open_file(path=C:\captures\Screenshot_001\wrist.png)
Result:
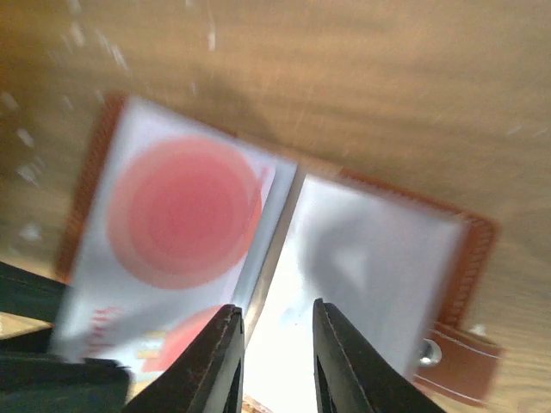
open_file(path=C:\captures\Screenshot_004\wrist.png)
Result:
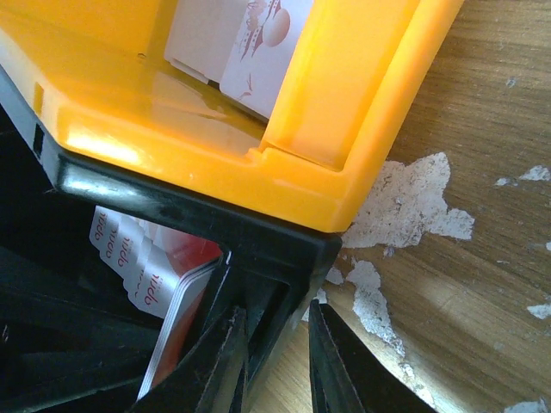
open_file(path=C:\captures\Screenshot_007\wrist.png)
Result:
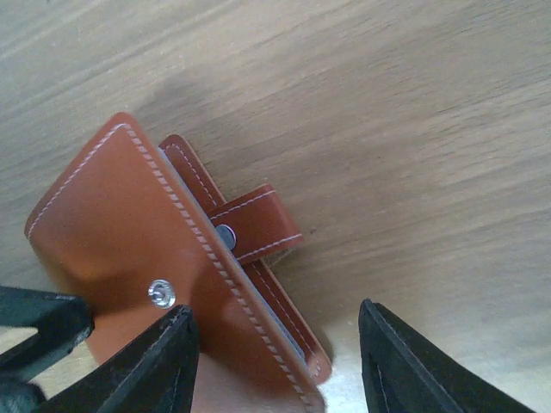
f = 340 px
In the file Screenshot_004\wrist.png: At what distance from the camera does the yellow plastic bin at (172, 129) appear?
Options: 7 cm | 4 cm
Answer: 7 cm
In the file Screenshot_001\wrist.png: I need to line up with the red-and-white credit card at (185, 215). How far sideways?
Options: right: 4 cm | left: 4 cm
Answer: left: 4 cm
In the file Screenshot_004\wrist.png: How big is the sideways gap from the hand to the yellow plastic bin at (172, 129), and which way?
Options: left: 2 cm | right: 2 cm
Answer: left: 2 cm
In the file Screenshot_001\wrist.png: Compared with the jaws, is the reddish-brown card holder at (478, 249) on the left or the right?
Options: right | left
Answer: right
